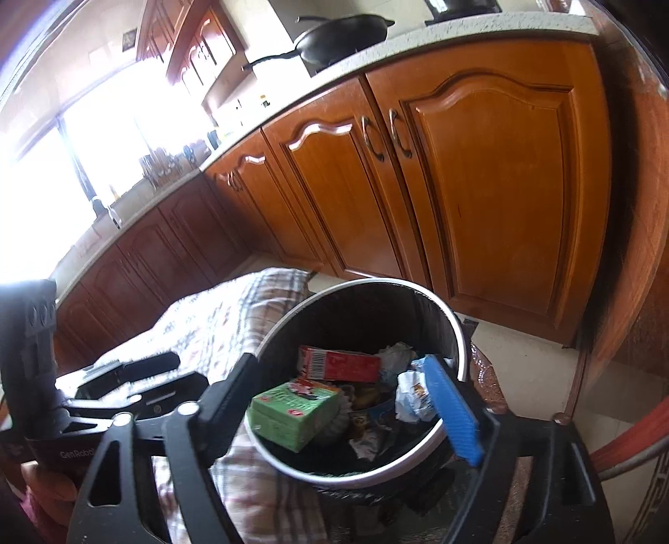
Note to self: check how much farther the spot at pixel (348, 256) is from the camera than the spot at pixel (376, 163). Use centimeters. Just the number. 38.8
Give me the range from the camera to the spot at pixel (558, 272). Use centimeters. Just the number. 40.3
Could you estimate how much farther the spot at pixel (308, 170) is from the camera than the spot at pixel (182, 328) (centimeters)? Just the number. 31.6
Estimate the distance from the camera to the spot at pixel (376, 125). Use centimeters. Just the number. 47.1
